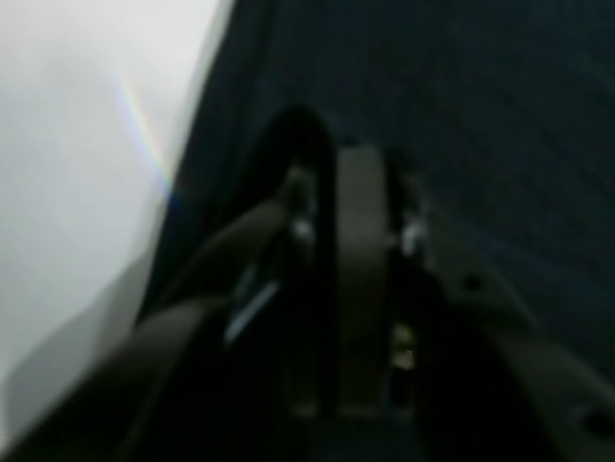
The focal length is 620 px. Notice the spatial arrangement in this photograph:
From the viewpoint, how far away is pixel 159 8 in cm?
17.7

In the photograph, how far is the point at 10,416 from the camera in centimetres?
15.3

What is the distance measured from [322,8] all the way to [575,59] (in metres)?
0.080

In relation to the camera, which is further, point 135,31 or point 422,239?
point 135,31

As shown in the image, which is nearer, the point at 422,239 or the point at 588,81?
the point at 422,239

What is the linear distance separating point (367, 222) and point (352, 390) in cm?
2.8

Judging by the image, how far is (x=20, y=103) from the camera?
0.549 ft

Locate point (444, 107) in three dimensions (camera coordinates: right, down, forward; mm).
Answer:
(40, -36, 177)

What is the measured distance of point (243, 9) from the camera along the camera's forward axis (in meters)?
0.177

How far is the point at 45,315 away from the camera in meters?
0.158

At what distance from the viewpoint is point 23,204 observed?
0.533ft

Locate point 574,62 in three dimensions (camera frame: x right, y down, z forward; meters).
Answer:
(0.083, -0.052, 0.186)

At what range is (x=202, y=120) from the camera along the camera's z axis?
0.169m

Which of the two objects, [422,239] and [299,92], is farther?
[299,92]

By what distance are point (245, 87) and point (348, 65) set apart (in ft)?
0.099

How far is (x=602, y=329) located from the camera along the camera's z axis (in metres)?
0.170

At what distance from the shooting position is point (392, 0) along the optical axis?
0.597ft

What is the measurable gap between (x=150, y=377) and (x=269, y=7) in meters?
0.134

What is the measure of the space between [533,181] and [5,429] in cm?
15.0

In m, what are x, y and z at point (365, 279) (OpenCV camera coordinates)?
(0.010, 0.008, 0.100)
